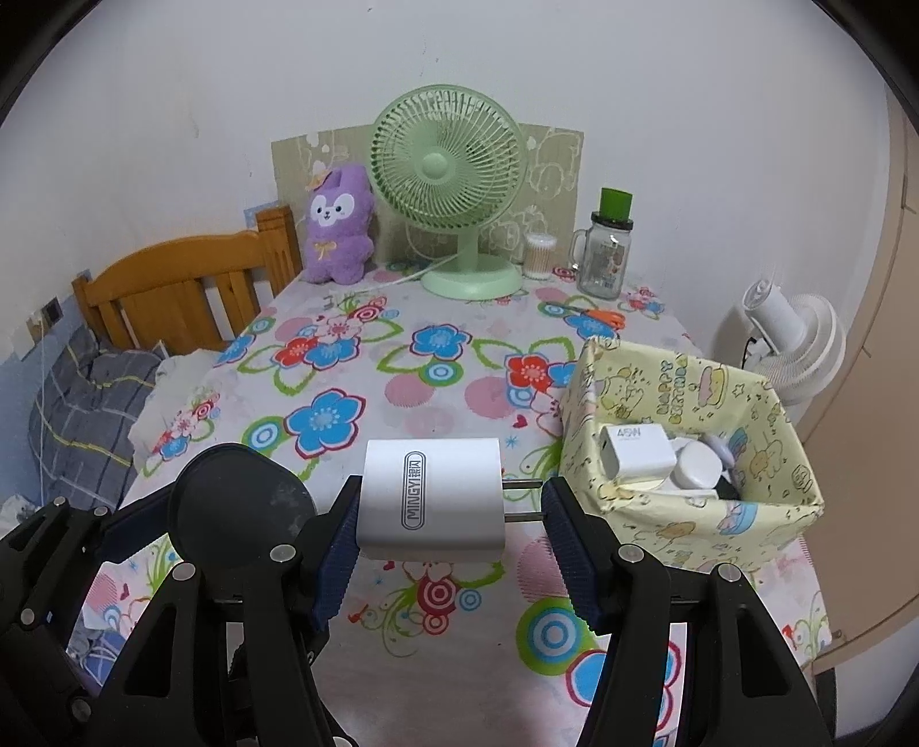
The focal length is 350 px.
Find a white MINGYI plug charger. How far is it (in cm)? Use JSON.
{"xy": [431, 500], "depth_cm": 10.4}
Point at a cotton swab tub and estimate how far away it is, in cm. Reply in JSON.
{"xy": [540, 255], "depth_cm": 57.9}
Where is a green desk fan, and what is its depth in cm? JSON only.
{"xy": [448, 189], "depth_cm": 39.5}
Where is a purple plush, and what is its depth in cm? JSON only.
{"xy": [339, 224], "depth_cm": 53.5}
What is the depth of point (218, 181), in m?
0.54
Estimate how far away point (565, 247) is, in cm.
63.7
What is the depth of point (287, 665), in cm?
4.3
